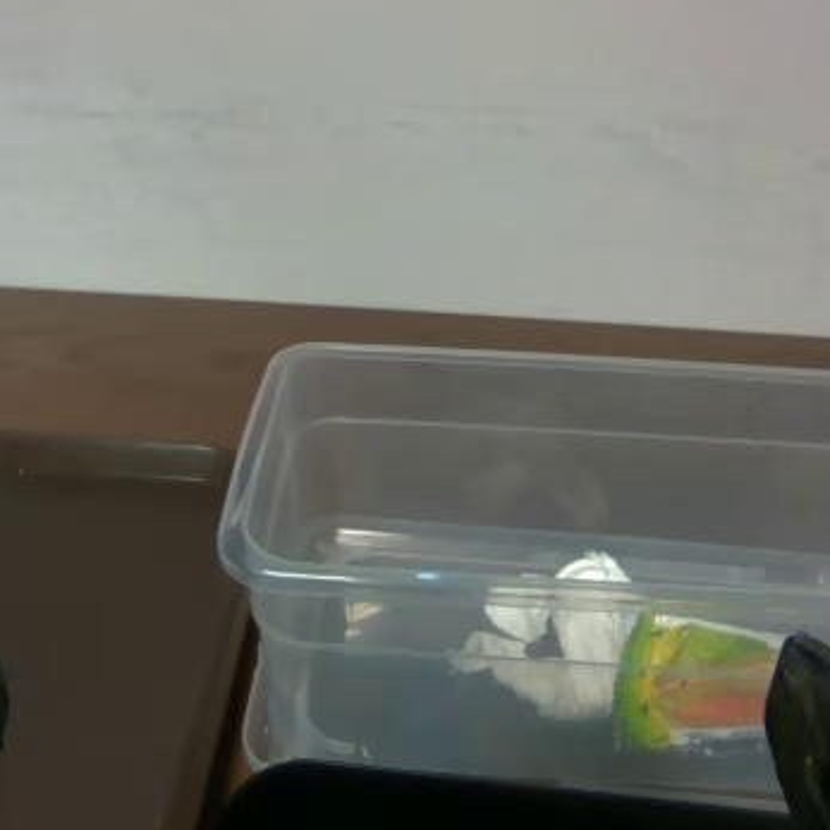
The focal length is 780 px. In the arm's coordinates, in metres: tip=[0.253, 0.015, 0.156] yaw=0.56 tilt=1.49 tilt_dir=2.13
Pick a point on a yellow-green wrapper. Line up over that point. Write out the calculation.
Yellow-green wrapper: at (723, 680)
Where the gripper would land: below the picture
Offset right in the picture: about 0.113 m
Offset up in the picture: about 0.114 m
Picture right, in the arm's axes = (cos(yaw), sin(yaw)) = (cos(0.56), sin(0.56)) = (0.847, 0.531)
Picture up, in the arm's axes = (-sin(yaw), cos(yaw)) = (-0.531, 0.847)
Move = offset right * picture right + offset up * picture up = 0.113 * (0.847, 0.531) + 0.114 * (-0.531, 0.847) = (0.035, 0.157) m
New position = tip + move = (0.253, 0.015) + (0.035, 0.157) = (0.288, 0.172) m
Distance to move = sqrt(0.035^2 + 0.157^2) = 0.161 m
Lined up already (within 0.02 m)? 0.161 >= 0.02, so no
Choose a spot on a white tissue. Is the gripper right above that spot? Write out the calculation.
White tissue: at (560, 618)
Where the gripper would land: below the picture
Offset right in the picture: about 0.054 m
Offset up in the picture: about 0.108 m
Picture right, in the arm's axes = (cos(yaw), sin(yaw)) = (cos(0.56), sin(0.56)) = (0.847, 0.531)
Picture up, in the arm's axes = (-sin(yaw), cos(yaw)) = (-0.531, 0.847)
Move = offset right * picture right + offset up * picture up = 0.054 * (0.847, 0.531) + 0.108 * (-0.531, 0.847) = (-0.012, 0.120) m
New position = tip + move = (0.253, 0.015) + (-0.012, 0.120) = (0.241, 0.135) m
Distance to move = sqrt((-0.012)^2 + 0.120^2) = 0.121 m
Lined up (within 0.02 m)? 0.121 >= 0.02, so no
